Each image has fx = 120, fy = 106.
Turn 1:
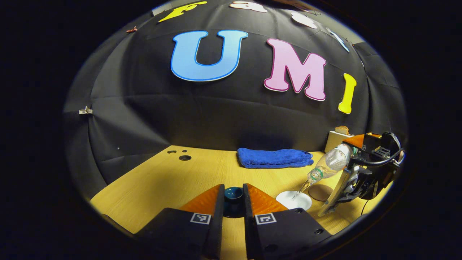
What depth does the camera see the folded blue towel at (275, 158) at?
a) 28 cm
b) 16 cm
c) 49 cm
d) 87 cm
c) 49 cm
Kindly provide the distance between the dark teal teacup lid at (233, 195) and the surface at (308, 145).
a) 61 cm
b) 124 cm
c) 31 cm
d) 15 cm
a) 61 cm
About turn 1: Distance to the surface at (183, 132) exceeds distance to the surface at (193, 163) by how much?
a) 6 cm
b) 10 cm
b) 10 cm
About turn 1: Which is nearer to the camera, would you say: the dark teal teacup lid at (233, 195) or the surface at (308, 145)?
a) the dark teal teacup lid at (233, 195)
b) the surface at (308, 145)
a) the dark teal teacup lid at (233, 195)
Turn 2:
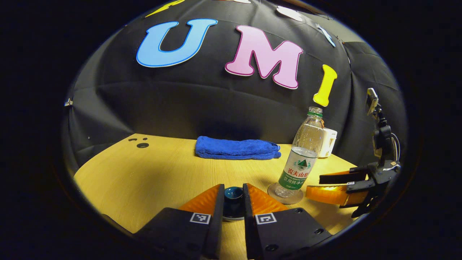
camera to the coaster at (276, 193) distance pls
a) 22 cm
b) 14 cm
a) 22 cm
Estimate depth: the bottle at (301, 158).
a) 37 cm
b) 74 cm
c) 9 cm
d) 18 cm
d) 18 cm
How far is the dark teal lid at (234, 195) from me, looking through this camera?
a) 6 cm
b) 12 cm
b) 12 cm
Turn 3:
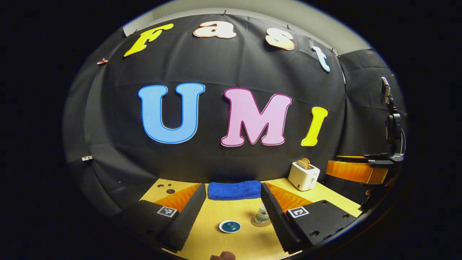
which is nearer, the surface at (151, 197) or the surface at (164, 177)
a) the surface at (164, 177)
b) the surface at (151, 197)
b) the surface at (151, 197)
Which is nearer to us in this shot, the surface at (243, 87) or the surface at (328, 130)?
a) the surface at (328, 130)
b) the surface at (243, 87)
b) the surface at (243, 87)
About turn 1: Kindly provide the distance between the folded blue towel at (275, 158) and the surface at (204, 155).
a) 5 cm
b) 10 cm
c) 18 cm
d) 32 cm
d) 32 cm
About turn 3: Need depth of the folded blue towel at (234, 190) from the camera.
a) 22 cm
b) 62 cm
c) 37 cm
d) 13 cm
b) 62 cm
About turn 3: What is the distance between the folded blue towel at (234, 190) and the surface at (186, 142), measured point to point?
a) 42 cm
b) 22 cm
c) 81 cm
a) 42 cm
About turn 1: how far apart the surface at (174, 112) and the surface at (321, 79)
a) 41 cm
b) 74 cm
b) 74 cm
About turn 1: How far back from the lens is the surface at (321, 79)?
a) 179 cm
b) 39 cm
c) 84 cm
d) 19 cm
b) 39 cm
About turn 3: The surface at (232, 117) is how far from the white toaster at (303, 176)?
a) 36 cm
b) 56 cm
b) 56 cm
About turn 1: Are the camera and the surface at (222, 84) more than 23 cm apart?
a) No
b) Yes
b) Yes
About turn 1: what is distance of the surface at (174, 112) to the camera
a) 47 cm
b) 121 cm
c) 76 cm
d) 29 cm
a) 47 cm
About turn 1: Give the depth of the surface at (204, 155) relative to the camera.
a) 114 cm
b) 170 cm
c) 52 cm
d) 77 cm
c) 52 cm
